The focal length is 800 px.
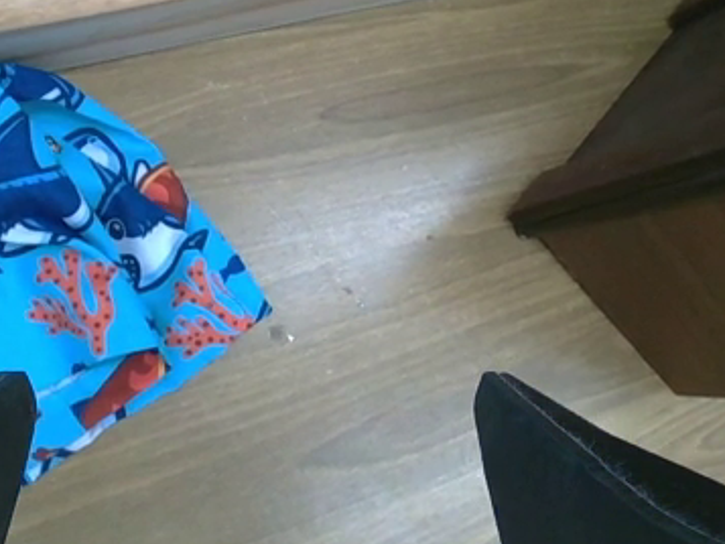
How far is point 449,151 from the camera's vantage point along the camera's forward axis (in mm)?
396

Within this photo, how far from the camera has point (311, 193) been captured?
0.364 metres

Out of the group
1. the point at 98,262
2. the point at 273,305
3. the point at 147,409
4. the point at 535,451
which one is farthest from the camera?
the point at 273,305

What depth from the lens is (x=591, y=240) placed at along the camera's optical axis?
0.378 meters

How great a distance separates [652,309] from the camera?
387 millimetres

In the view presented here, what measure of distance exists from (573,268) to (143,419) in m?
0.220

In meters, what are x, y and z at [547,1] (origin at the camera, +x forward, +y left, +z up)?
(0.432, -0.096, 0.143)

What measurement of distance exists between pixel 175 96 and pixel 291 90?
0.054m

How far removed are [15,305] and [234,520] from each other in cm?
12.7

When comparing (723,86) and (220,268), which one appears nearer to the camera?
(220,268)

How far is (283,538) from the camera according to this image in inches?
13.24

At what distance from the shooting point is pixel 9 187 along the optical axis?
0.904 feet

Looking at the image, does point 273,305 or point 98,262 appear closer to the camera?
point 98,262

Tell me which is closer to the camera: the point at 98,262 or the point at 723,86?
the point at 98,262

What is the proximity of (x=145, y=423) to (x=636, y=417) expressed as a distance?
24.9 cm

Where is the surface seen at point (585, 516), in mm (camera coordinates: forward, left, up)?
(100, -27, -30)

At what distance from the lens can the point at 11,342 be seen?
0.296 metres

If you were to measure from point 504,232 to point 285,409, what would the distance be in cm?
14.2

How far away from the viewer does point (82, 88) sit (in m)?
0.328

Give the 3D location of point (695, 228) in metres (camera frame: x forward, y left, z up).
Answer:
(0.327, -0.130, 0.017)

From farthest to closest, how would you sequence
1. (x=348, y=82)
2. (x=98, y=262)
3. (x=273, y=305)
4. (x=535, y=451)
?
(x=348, y=82) > (x=273, y=305) > (x=98, y=262) > (x=535, y=451)

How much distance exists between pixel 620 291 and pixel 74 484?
26.3cm

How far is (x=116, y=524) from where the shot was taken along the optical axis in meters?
0.310
